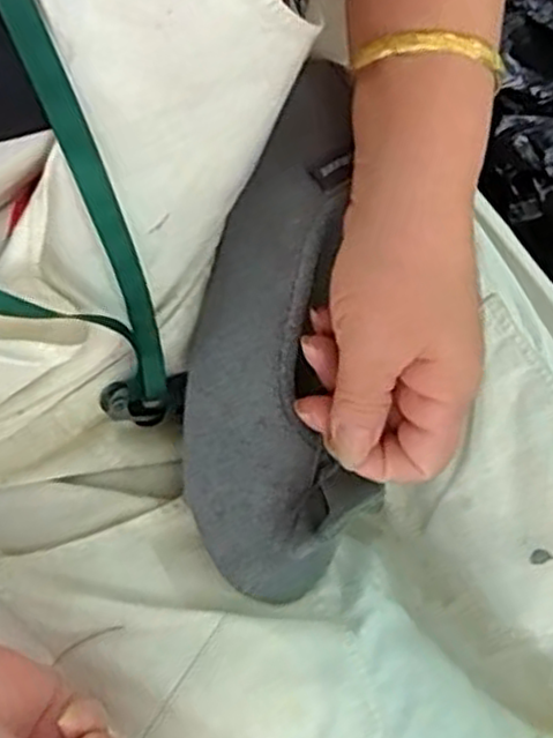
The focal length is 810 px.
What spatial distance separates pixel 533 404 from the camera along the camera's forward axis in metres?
0.383

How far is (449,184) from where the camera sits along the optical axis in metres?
0.296

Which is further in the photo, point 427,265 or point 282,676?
point 282,676

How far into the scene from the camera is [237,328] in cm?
35.3

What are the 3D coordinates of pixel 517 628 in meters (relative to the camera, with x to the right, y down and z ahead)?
(0.123, 0.133, 0.403)

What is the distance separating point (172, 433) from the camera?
40.1 cm

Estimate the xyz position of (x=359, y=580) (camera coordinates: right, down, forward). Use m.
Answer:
(0.043, 0.108, 0.410)

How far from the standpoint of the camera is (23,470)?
0.382 m

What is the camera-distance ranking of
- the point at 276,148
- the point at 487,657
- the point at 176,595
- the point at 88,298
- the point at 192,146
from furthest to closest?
the point at 487,657, the point at 176,595, the point at 276,148, the point at 88,298, the point at 192,146

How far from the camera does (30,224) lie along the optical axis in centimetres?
25.9

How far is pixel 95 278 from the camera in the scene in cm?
29.3

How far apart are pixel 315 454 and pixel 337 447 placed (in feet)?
0.088

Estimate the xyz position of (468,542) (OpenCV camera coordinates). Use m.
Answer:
(0.096, 0.087, 0.399)

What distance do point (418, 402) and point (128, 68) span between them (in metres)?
0.158

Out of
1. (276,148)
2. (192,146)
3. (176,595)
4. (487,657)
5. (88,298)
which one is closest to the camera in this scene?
(192,146)

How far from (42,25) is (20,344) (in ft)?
0.373

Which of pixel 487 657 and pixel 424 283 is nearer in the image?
pixel 424 283

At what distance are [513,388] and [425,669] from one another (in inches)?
5.69

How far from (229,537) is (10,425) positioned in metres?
0.105

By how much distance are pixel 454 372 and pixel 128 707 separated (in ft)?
0.704

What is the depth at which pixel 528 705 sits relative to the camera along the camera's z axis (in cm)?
42.1

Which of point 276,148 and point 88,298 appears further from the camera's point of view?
point 276,148

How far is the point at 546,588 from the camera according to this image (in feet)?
1.252
